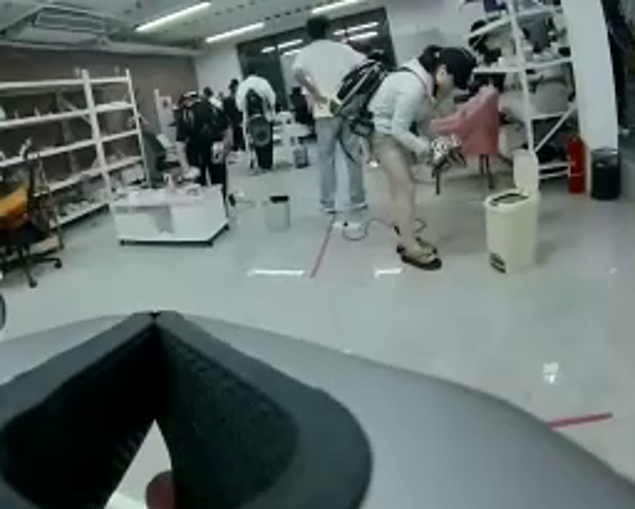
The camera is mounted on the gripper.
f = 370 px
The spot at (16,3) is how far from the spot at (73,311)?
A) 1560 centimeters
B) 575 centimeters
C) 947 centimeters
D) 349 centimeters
D
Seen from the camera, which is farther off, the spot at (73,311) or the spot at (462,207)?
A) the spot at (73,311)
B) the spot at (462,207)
B
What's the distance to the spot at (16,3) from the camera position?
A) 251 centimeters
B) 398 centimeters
A
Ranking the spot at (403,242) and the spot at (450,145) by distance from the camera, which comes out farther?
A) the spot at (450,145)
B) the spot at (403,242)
B
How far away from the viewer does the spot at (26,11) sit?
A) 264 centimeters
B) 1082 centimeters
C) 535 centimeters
A
